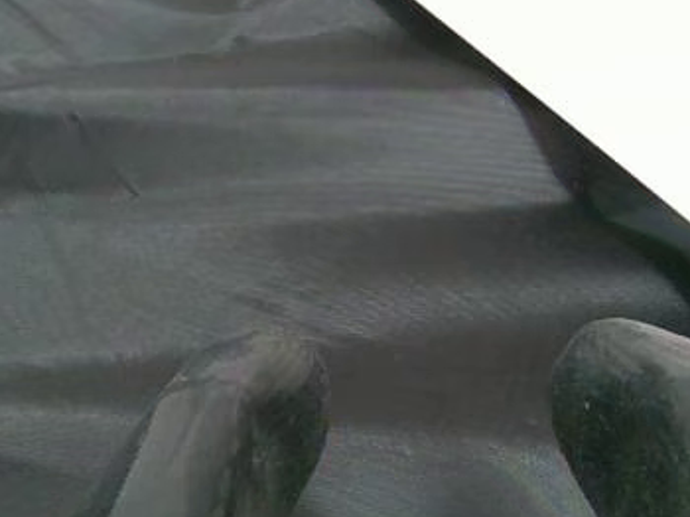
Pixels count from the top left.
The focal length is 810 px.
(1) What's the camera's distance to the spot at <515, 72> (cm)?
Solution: 25.4 centimeters from the camera.
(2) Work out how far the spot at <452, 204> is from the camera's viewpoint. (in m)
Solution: 0.218 meters from the camera.
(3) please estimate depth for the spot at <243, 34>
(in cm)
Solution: About 29.0 centimeters from the camera.
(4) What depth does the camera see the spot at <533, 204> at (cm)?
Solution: Estimated at 21.5 centimeters.
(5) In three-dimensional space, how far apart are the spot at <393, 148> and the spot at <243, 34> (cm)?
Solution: About 8.6 centimeters.
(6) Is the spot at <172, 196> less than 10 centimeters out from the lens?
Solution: no
